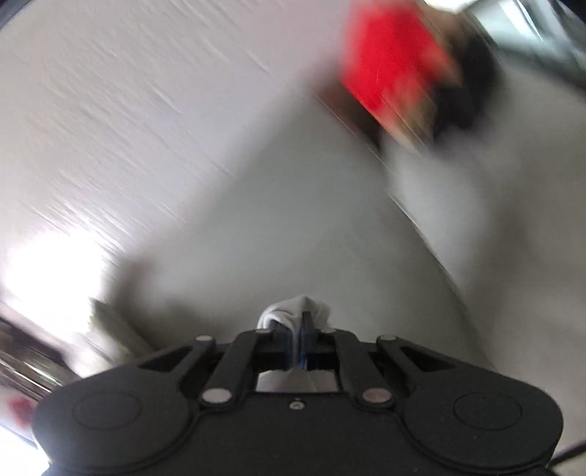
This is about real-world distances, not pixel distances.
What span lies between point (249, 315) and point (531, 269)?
0.594 metres

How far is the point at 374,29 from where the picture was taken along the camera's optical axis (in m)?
0.312

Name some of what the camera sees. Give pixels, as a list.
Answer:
- garment (293, 307)

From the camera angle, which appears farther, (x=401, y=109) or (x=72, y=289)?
(x=72, y=289)

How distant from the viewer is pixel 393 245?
41.8 centimetres

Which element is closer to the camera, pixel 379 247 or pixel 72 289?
pixel 379 247

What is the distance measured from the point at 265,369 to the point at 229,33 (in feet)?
1.905

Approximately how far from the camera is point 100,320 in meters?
0.757

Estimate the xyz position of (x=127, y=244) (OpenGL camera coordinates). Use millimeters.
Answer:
(-528, 33, -724)

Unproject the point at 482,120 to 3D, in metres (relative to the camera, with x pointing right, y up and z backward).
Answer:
(0.223, 0.165, -0.252)

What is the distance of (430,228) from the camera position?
351 millimetres

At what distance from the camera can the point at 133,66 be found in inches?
15.97

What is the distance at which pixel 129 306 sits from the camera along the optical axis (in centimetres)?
88.1

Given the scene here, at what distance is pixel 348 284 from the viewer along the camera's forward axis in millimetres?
452

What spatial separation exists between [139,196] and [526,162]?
0.791 meters

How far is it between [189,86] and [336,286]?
50.3 centimetres

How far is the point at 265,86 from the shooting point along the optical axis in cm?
48.6
